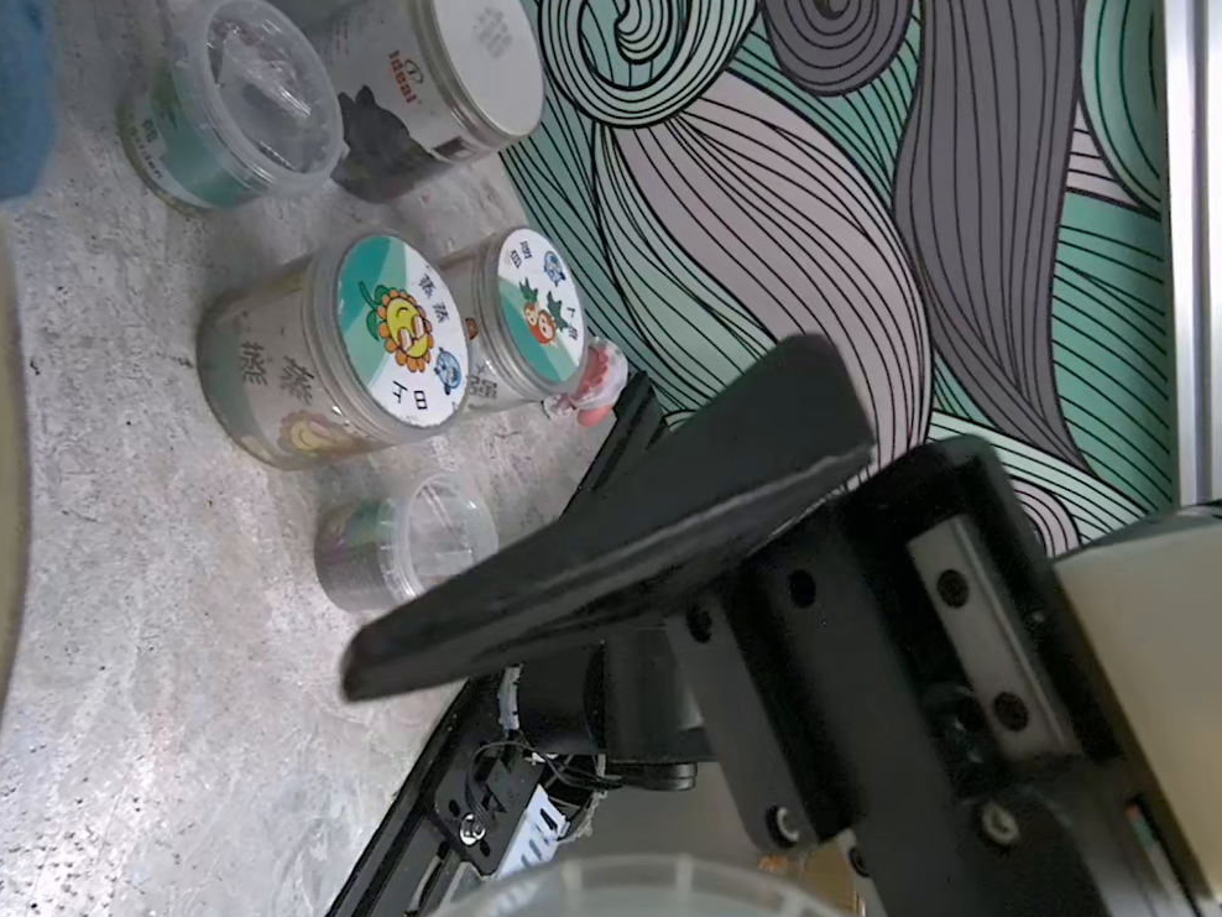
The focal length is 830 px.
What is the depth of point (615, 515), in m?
0.121
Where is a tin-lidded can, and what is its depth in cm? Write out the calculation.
Location: (329, 350)
Edges: (207, 399), (458, 311)
Apparent size = sqrt((458 - 207)^2 + (399 - 311)^2) = 266 px
True size ≈ 11.2 cm
Distance = focal length * true size / apparent size = 830 * 11.2 / 266 = 34.9 cm
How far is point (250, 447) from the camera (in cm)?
37.0
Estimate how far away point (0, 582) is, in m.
0.130
